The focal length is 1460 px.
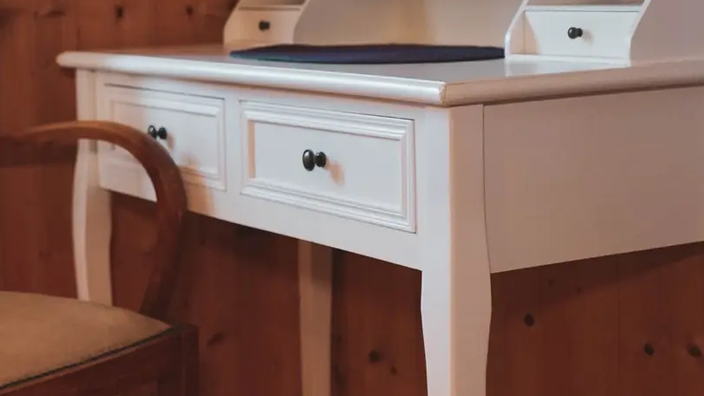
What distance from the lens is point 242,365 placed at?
2733 mm

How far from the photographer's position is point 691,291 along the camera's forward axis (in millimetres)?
1978

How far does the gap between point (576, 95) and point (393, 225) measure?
0.25 meters

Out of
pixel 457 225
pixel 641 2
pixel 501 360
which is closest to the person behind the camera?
pixel 457 225

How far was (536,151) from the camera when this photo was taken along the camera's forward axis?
1647 millimetres

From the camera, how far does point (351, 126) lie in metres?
1.72

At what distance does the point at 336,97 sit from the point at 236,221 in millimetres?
346

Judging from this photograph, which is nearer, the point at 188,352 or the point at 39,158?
the point at 188,352

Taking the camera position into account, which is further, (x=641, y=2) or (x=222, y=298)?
(x=222, y=298)

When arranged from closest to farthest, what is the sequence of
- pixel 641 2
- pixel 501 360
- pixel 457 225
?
1. pixel 457 225
2. pixel 641 2
3. pixel 501 360

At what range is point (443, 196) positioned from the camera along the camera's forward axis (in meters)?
1.59

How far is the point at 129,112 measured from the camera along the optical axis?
2.22 metres

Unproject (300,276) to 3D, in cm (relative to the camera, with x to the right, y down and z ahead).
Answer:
(-9, 14, 262)

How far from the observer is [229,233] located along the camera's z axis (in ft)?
8.83

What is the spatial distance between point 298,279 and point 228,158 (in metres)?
0.75

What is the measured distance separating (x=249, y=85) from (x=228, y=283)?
0.86 m

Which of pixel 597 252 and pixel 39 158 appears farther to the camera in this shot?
pixel 39 158

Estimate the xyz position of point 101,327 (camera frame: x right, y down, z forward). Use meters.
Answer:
(-0.33, 0.17, 1.89)

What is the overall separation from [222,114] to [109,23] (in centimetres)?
63

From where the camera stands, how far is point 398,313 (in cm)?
251

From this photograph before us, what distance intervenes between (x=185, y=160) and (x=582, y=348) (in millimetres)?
631

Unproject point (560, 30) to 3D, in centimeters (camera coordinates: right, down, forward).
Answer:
(26, -21, 185)

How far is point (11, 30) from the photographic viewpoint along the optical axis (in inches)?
95.4
